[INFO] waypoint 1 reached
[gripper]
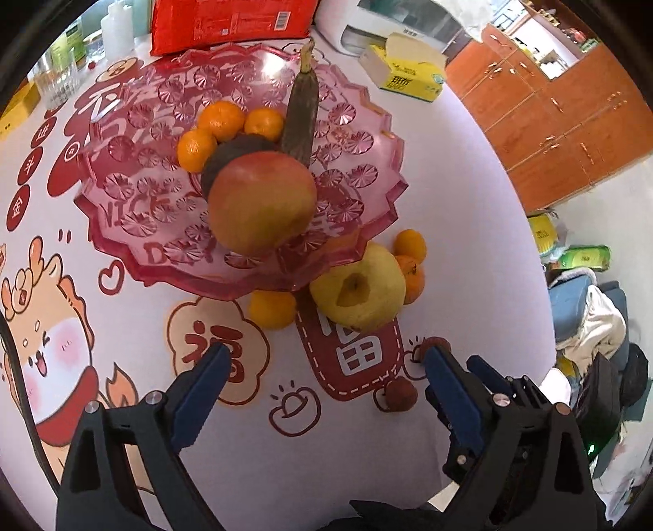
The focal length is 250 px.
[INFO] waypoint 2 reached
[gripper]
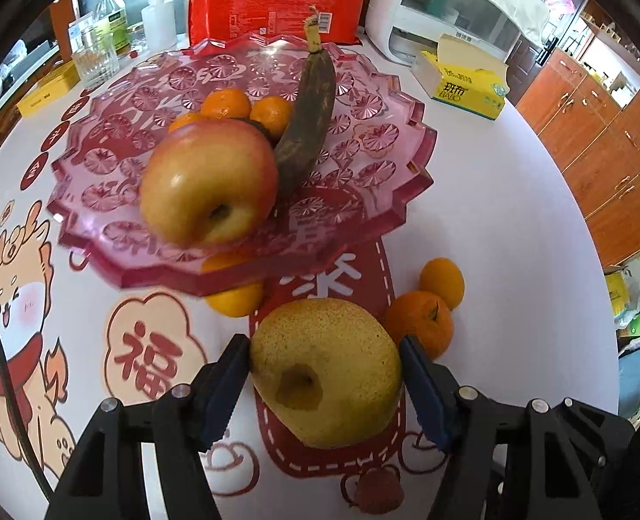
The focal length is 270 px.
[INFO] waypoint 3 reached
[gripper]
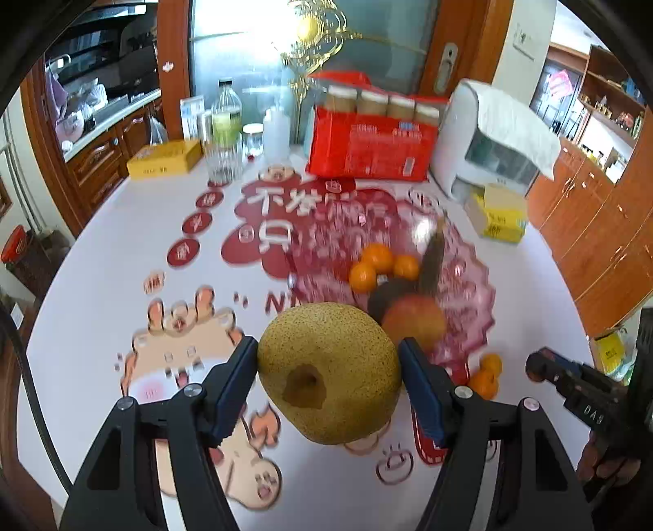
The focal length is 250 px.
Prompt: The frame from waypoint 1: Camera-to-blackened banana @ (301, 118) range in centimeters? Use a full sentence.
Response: The camera is separated from the blackened banana @ (301, 118) by 19.8cm.

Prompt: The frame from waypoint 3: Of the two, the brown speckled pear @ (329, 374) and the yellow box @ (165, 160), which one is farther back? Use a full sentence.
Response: Of the brown speckled pear @ (329, 374) and the yellow box @ (165, 160), the one sitting further away is the yellow box.

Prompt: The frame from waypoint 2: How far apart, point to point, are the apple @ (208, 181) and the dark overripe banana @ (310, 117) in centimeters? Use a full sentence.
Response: A string stretched from the apple @ (208, 181) to the dark overripe banana @ (310, 117) would measure 12.7cm.

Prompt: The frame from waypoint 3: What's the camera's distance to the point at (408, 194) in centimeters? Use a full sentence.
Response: The z-distance from the camera to the point at (408, 194) is 51.8cm.

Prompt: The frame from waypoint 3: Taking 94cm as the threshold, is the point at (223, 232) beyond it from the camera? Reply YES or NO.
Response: NO

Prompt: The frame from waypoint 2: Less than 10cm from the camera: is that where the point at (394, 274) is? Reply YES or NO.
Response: NO

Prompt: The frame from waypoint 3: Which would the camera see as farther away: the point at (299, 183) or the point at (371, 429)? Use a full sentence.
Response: For the point at (299, 183) versus the point at (371, 429), the deeper object is the point at (299, 183).

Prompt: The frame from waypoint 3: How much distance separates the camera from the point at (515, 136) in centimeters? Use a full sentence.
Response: From the look of it, the point at (515, 136) is 34.8cm from the camera.

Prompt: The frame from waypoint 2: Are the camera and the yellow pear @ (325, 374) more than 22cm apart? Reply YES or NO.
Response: NO

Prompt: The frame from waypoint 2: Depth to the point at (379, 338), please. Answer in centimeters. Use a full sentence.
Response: The range from the camera to the point at (379, 338) is 10.3cm.

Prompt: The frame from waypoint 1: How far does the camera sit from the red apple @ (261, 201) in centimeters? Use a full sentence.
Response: Looking through the camera, the red apple @ (261, 201) is about 11.8cm away.

